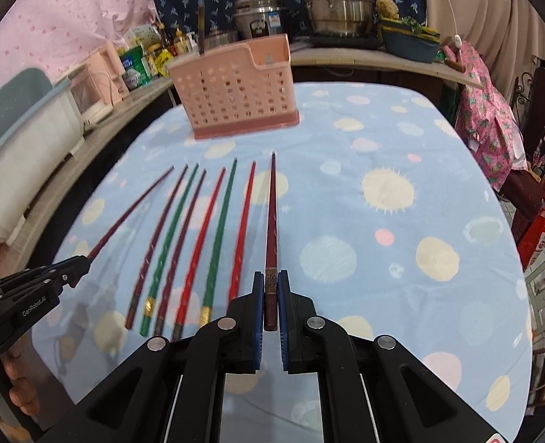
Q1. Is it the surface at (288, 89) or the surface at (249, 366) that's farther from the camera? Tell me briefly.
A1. The surface at (288, 89) lies farther out.

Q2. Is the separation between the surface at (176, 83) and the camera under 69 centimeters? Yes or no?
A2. Yes

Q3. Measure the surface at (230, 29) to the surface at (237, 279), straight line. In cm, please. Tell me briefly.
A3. About 103.7 centimeters apart.

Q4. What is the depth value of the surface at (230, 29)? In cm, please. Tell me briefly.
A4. Roughly 71.3 centimeters.

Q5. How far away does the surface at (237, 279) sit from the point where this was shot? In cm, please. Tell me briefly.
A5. Roughly 19.4 centimeters.

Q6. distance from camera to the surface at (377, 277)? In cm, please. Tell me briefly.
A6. The surface at (377, 277) sits about 17.1 centimeters away.

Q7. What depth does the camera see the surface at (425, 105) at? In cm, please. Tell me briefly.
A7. 34.8 centimeters from the camera.

